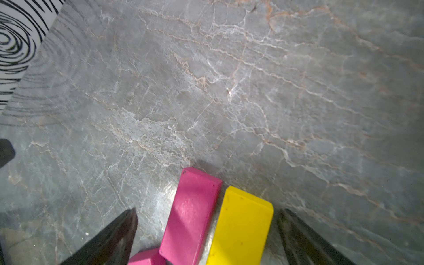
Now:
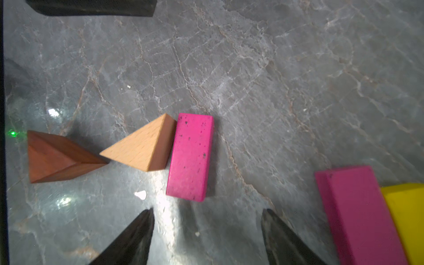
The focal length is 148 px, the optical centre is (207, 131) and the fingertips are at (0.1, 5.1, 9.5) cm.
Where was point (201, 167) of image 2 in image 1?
out of view
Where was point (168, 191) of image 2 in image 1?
out of view
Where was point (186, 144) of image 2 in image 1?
out of view
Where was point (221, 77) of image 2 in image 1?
[155, 196]
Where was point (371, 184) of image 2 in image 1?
out of view
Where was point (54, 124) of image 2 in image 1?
out of view
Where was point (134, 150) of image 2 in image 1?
out of view
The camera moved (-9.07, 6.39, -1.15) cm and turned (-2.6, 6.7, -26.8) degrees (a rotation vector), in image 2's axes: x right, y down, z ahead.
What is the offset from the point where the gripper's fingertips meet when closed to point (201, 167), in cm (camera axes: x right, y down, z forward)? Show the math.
In image 1: out of view, so can't triangulate
Estimated depth ≈ 11.0 cm
Right of the camera ≈ -0.5 cm
Down from the camera ≈ 2.5 cm
Offset = (right, down, depth) − fingertips = (-0.5, 2.5, 11.0) − (0.1, 5.1, 9.5) = (-0.6, -2.6, 1.5) cm
Would the fingertips close on that exact spot? no
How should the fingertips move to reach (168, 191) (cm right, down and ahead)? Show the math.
In image 1: out of view, so can't triangulate
Estimated depth ≈ 11.1 cm
Right of the camera ≈ -3.0 cm
Down from the camera ≈ 4.1 cm
Offset = (right, down, depth) − fingertips = (-3.0, 4.1, 11.1) − (0.1, 5.1, 9.5) = (-3.1, -1.0, 1.6) cm
Would the fingertips close on that exact spot? no
